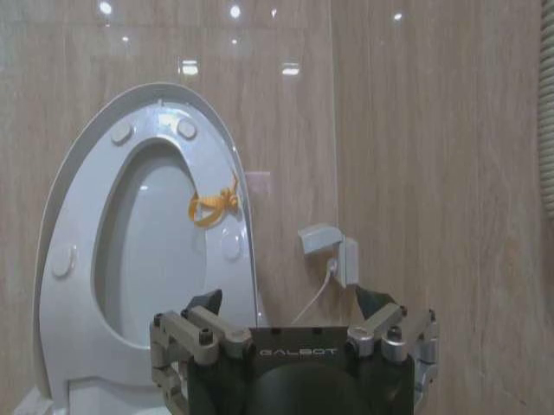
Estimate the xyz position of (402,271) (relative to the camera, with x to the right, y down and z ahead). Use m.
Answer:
(0.247, 0.090, 0.552)

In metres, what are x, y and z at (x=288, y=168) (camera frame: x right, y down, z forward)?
(0.032, -0.101, 0.885)

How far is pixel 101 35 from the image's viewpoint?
2.693 feet

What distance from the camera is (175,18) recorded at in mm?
851

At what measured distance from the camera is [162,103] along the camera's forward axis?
2.070 feet

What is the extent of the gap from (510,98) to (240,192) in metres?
0.416

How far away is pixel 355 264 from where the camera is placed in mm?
733

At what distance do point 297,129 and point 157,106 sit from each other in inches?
16.72

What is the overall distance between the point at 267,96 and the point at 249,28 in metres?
0.168

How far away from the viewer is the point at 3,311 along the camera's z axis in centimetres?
76.0

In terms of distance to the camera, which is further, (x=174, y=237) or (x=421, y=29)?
(x=174, y=237)

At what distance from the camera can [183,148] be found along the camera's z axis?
57.8 centimetres

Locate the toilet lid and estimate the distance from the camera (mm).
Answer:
[91,130], 581 mm

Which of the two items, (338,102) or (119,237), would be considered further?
(338,102)

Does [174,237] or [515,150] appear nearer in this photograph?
[515,150]

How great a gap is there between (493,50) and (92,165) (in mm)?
679

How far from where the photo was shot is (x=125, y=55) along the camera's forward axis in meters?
0.830

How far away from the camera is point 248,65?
87.9cm
